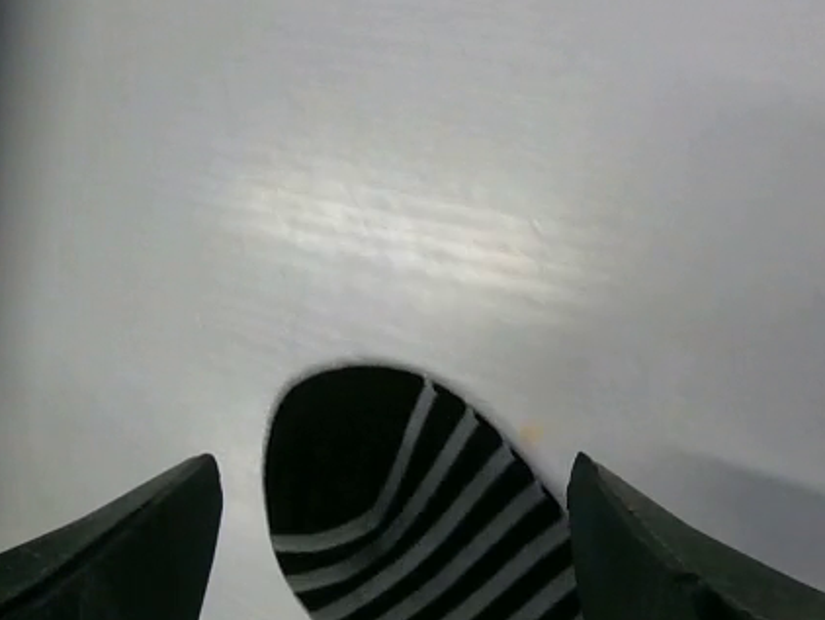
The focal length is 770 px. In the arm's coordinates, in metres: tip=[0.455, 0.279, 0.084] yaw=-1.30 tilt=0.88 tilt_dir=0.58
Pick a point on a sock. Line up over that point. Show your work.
Sock: at (423, 544)
Where the gripper would land: (481, 440)
Offset right in the picture ~ -0.017 m
Offset up in the picture ~ -0.031 m
Picture right, in the arm's axes = (cos(yaw), sin(yaw)) = (cos(-1.30), sin(-1.30)) = (0.267, -0.964)
Picture up, in the arm's axes = (-sin(yaw), cos(yaw)) = (0.964, 0.267)
Move = offset right * picture right + offset up * picture up = -0.017 * (0.267, -0.964) + (-0.031) * (0.964, 0.267) = (-0.034, 0.008) m
New position = tip + move = (0.455, 0.279) + (-0.034, 0.008) = (0.421, 0.287) m
Length of the move = sqrt((-0.034)**2 + 0.008**2) = 0.035 m
Lined up before moving (within 0.02 m)? 0.035 >= 0.02, so no
